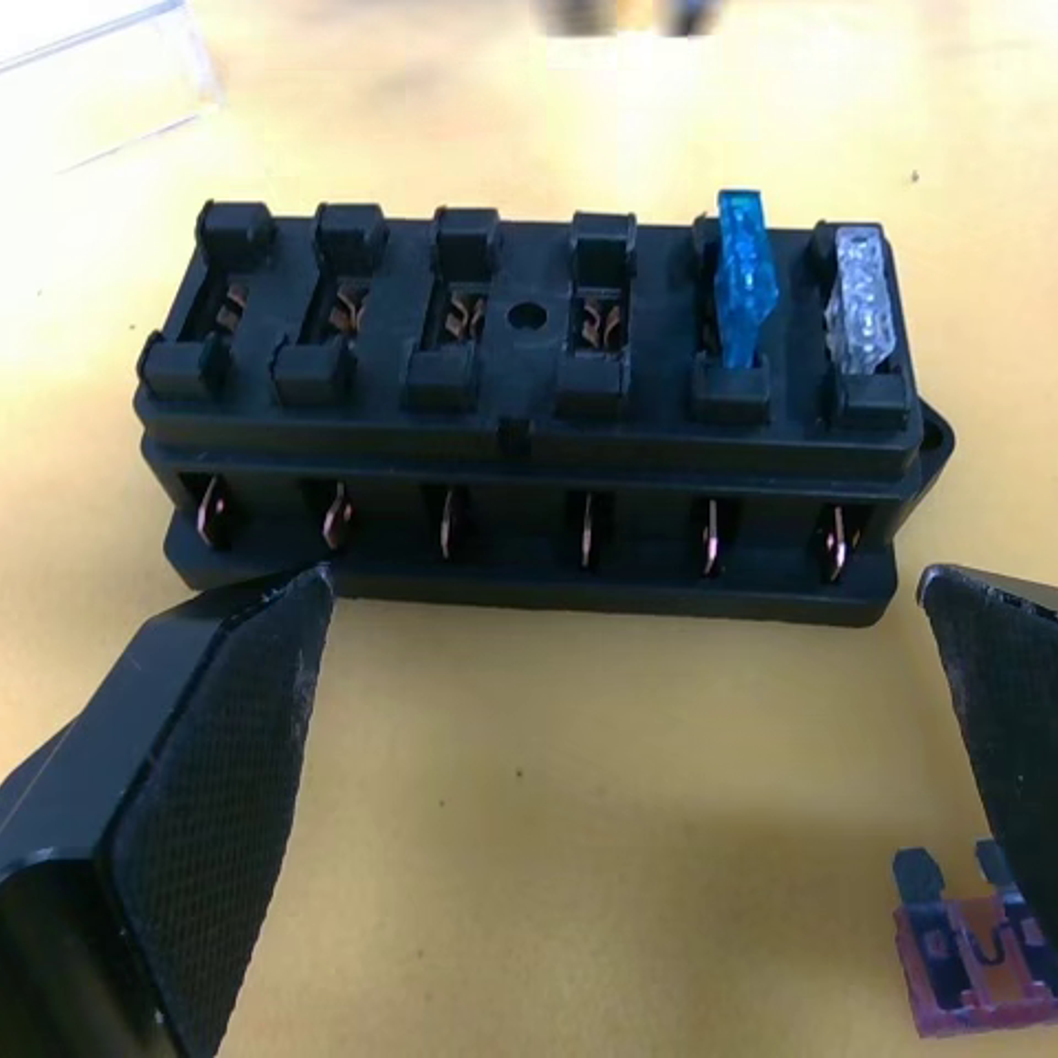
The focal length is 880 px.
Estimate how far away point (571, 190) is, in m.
0.158
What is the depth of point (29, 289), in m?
0.148
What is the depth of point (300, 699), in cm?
8.8
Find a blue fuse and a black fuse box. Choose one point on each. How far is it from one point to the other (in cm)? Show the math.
Blue fuse: pixel (746, 285), depth ≈ 9.1 cm
Black fuse box: pixel (466, 406), depth ≈ 9.5 cm
Offset in the image plane ≈ 3.2 cm
Depth offset = 9.5 - 9.1 = 0.4 cm
Straight-line distance = √(offset in the image plane² + depth offset²) = √(3.2² + 0.4²) = 3.2 cm
